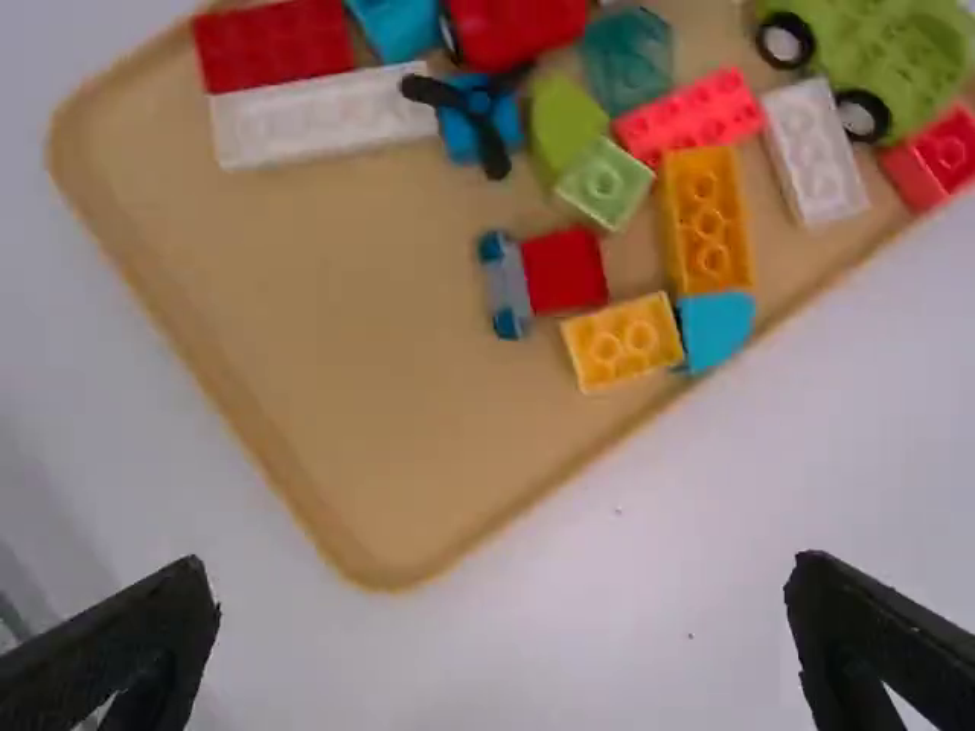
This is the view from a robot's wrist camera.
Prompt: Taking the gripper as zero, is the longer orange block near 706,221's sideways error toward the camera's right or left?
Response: Right

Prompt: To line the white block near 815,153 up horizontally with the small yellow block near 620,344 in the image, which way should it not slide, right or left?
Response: Right

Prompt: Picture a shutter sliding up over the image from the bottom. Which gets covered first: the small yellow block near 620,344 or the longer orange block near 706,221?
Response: The small yellow block

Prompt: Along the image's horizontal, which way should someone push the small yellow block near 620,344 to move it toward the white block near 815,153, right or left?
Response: Right

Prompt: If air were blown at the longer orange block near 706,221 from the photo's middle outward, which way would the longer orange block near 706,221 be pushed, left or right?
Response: Right

